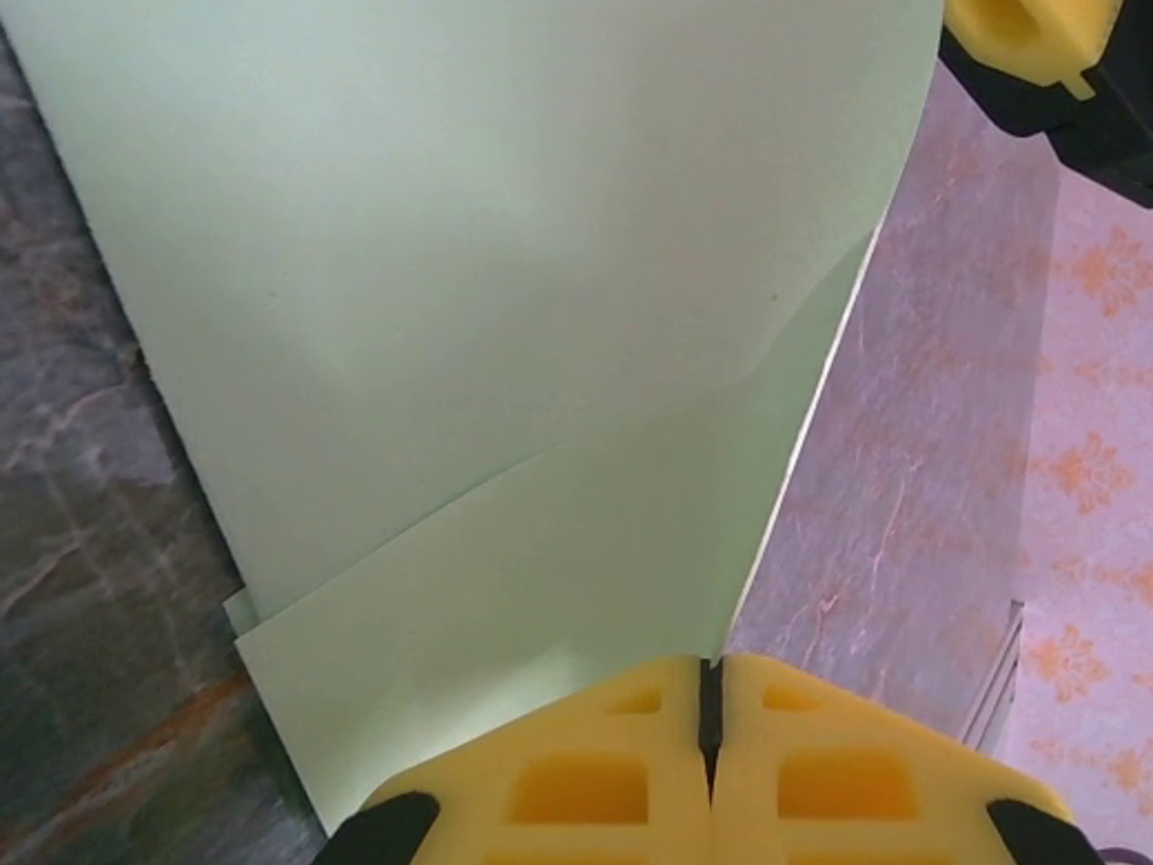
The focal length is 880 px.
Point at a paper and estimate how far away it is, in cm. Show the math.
Pixel: (471, 154)
Edges: (94, 231), (868, 231)
Span in the image = 868 − 94 = 774 px
Real span ≈ 7.3 cm
Distance from the camera = focal length × real span / span in the image = 880 × 7.3 / 774 = 8.3 cm
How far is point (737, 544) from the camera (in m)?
0.100
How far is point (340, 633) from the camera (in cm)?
8.3
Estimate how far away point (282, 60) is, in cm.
6.9
